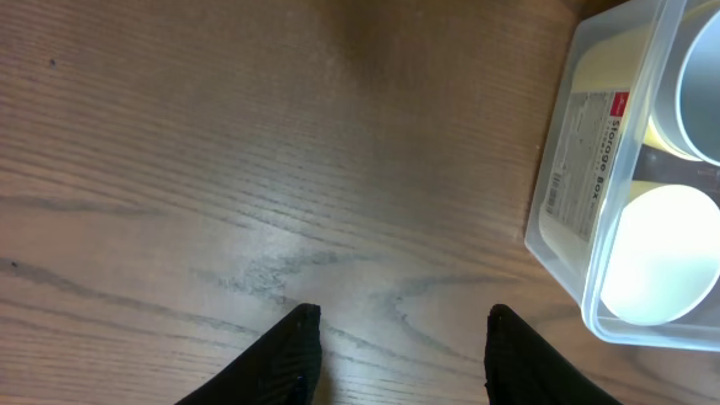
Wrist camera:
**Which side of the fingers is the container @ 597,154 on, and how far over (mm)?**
right by 104 mm

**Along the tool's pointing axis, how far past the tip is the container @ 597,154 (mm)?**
roughly 121 mm

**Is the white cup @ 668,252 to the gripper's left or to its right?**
right

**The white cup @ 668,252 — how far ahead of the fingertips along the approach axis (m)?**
roughly 0.101 m

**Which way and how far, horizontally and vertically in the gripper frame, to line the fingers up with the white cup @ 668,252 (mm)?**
right by 143 mm, then down by 49 mm

